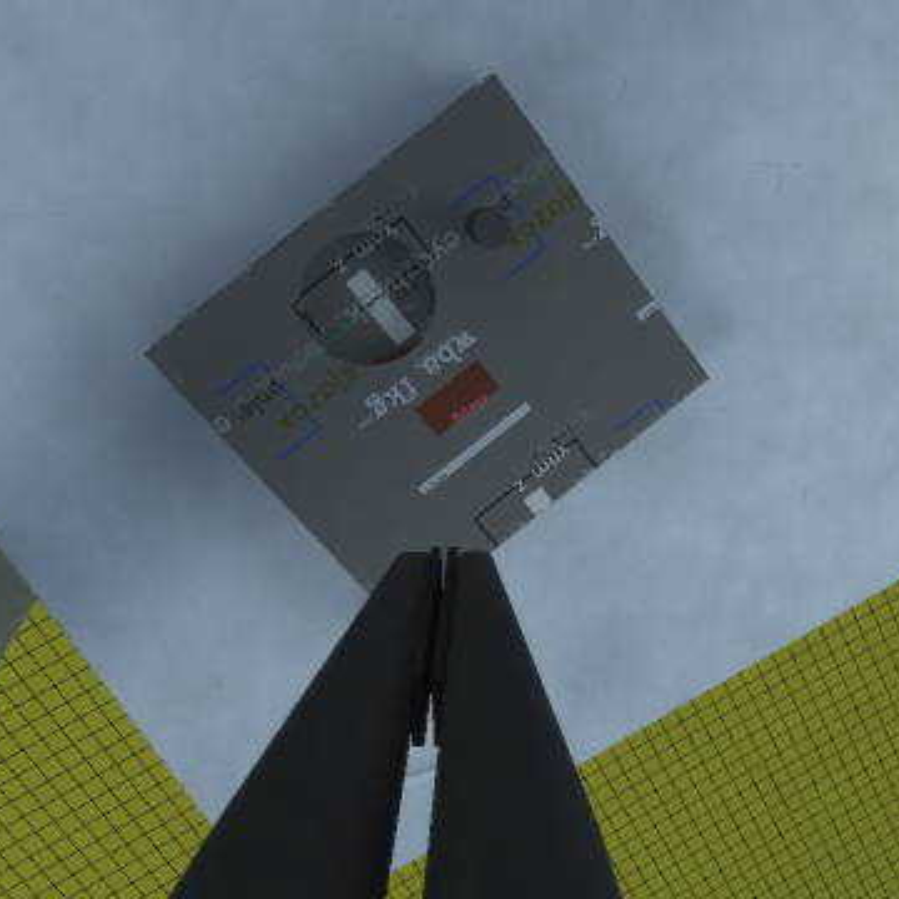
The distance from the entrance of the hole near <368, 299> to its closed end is 12 millimeters.
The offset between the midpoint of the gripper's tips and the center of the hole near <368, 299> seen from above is 7 millimeters.
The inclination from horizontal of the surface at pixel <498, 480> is 0 deg.
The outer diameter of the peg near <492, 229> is 14 millimeters.
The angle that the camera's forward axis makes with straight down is 17 deg.
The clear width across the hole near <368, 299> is 52 millimeters.
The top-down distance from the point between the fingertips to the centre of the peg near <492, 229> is 60 millimeters.
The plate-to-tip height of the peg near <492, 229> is 22 millimeters.
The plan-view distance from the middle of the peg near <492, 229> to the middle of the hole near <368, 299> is 53 millimeters.
